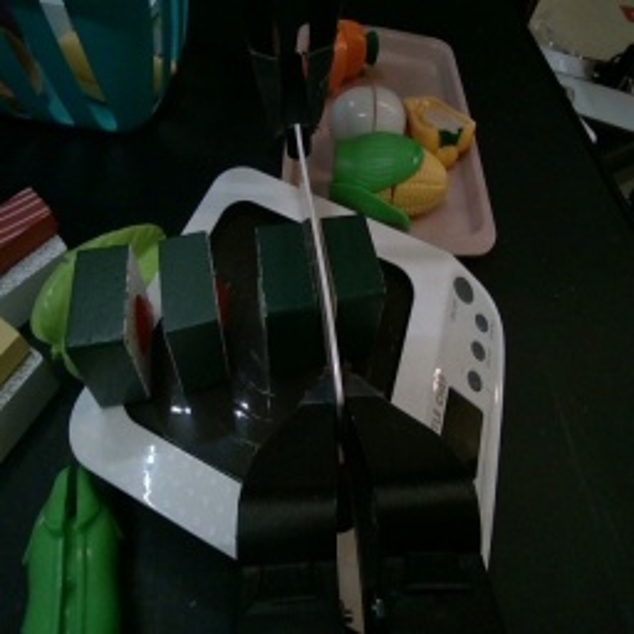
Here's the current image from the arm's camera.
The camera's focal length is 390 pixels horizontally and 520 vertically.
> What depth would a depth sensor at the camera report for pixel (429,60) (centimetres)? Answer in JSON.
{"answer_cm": 38.9}
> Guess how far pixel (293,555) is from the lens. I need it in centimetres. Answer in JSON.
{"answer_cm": 7.0}
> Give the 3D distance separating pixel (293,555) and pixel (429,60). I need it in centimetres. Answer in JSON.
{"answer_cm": 40.9}
